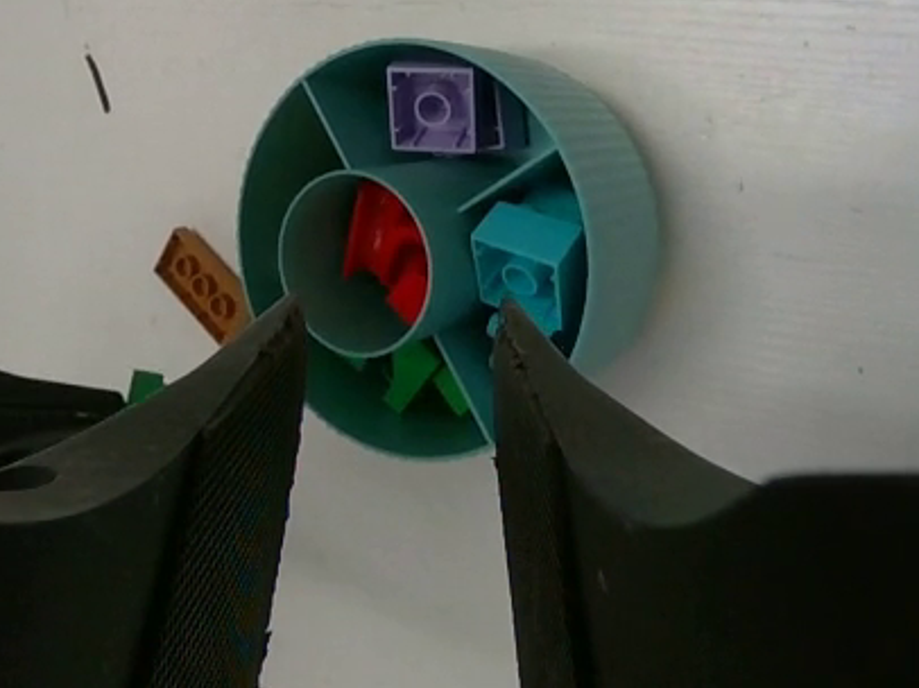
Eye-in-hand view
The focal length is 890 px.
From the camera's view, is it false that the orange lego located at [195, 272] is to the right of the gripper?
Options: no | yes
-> yes
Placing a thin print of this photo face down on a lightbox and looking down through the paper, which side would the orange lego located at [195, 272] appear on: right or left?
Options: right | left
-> right
